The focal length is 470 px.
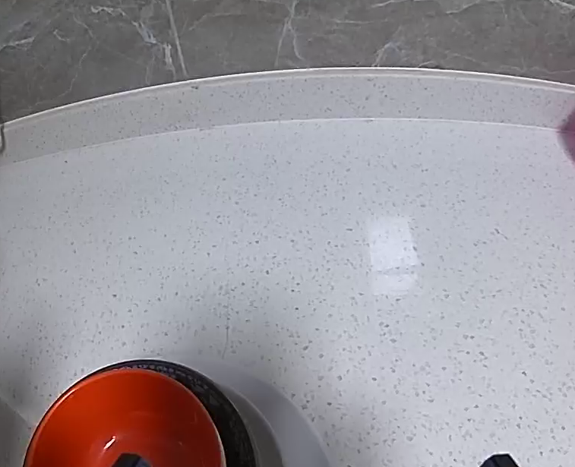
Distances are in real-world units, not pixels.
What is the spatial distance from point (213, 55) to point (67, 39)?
0.481 ft

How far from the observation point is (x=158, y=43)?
15.26 inches

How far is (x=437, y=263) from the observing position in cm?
34.1

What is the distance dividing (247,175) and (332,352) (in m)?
0.196

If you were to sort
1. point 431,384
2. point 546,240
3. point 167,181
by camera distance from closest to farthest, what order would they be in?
point 431,384 → point 546,240 → point 167,181

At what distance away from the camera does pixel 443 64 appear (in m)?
0.406

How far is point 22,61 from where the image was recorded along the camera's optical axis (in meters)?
0.380

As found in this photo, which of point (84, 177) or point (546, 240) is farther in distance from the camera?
point (84, 177)

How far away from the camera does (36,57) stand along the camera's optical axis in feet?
1.246

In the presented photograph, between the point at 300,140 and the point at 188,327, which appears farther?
the point at 300,140

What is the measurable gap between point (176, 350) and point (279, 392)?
3.26 inches

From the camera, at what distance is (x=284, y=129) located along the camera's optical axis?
45.2cm

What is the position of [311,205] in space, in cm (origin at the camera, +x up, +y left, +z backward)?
(2.5, -2.1, -39.2)

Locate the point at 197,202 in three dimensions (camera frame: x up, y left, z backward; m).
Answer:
(0.030, 0.083, -0.408)

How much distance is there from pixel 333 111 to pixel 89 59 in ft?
0.819

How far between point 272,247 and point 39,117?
0.306 metres

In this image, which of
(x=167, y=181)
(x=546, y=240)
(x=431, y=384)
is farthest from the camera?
(x=167, y=181)

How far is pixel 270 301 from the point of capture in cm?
33.4

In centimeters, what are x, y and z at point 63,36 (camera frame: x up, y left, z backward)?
(19.8, 21.6, -36.8)

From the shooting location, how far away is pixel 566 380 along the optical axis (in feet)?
0.875

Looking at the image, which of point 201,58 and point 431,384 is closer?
point 431,384

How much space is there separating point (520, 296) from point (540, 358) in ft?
0.177

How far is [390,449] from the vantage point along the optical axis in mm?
253
